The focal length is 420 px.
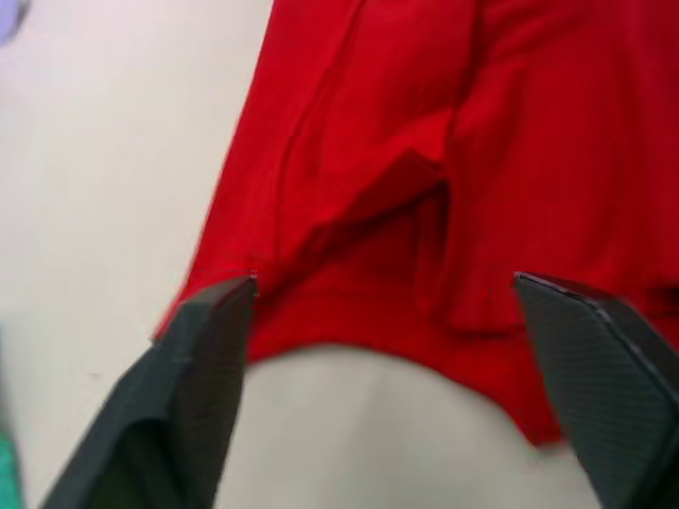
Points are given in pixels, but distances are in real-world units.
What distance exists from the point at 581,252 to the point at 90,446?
0.120 meters

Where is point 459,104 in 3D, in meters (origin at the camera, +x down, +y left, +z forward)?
(-0.053, -0.042, 0.147)

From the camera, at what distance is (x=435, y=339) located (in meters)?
0.128

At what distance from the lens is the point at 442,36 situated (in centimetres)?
15.4

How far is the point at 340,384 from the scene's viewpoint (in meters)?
0.135

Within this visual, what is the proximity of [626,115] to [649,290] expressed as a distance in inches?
2.41

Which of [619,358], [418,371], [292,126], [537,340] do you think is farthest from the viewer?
[292,126]

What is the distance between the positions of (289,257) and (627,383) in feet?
0.354

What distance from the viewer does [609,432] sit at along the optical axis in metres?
0.068

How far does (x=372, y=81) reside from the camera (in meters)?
0.168

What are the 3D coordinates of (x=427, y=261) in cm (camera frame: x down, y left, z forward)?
(0.2, -2.8, 13.4)

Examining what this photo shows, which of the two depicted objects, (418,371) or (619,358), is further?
(418,371)

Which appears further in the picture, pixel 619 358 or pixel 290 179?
pixel 290 179

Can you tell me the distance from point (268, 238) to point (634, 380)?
4.77 inches

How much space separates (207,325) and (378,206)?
0.266ft

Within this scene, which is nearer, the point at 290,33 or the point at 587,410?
the point at 587,410

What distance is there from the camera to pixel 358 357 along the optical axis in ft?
0.447

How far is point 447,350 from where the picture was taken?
0.125 meters

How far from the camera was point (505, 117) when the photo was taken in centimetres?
13.8

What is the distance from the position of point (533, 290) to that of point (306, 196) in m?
0.091

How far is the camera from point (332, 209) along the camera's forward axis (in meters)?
0.141

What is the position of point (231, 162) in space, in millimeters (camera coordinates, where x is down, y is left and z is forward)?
(-43, 51, 196)

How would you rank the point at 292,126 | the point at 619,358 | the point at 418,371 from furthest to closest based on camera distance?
the point at 292,126
the point at 418,371
the point at 619,358
